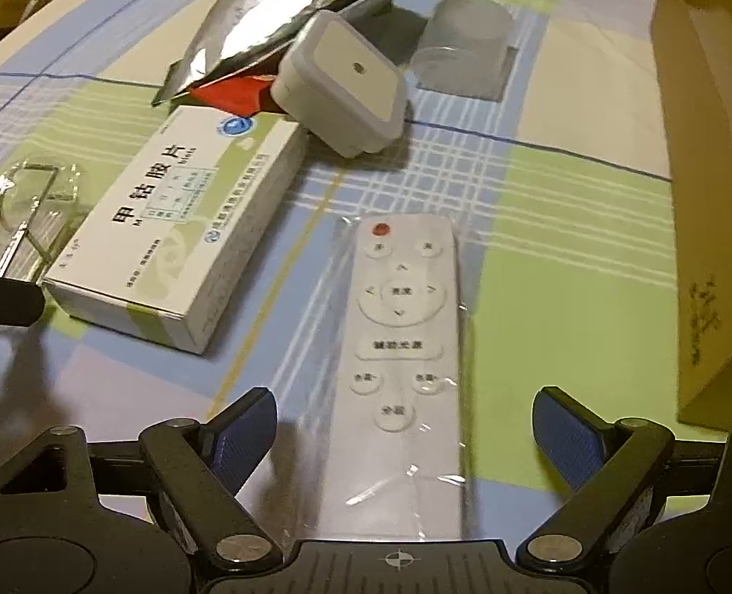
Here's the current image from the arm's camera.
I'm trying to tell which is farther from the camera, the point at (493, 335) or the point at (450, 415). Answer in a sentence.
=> Comparing the point at (450, 415) and the point at (493, 335), the more distant object is the point at (493, 335).
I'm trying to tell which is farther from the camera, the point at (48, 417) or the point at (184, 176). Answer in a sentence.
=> Comparing the point at (184, 176) and the point at (48, 417), the more distant object is the point at (184, 176).
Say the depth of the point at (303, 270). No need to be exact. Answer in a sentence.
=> The estimated depth of the point at (303, 270) from the camera is 21 cm.
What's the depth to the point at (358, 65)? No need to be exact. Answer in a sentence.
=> The distance between the lens and the point at (358, 65) is 24 cm.
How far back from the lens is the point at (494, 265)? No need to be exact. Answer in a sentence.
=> The picture puts the point at (494, 265) at a depth of 21 cm.
